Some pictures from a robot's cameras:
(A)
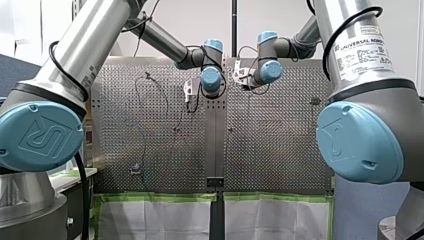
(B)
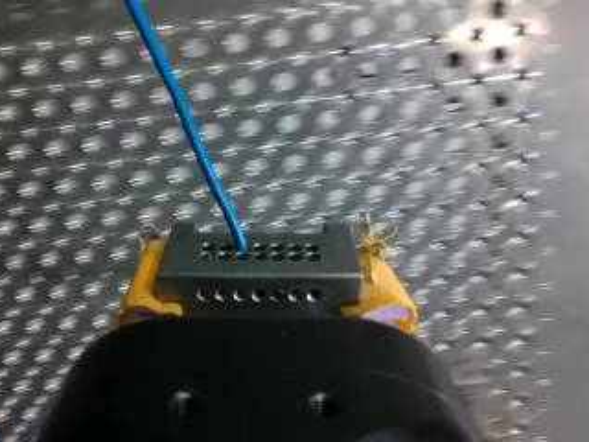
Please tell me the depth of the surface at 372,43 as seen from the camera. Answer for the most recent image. 11.1 inches
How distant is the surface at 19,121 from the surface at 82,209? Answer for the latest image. 2.3 inches
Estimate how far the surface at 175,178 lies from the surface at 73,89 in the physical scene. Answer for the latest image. 2.8 inches
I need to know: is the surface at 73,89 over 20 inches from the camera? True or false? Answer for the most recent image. false
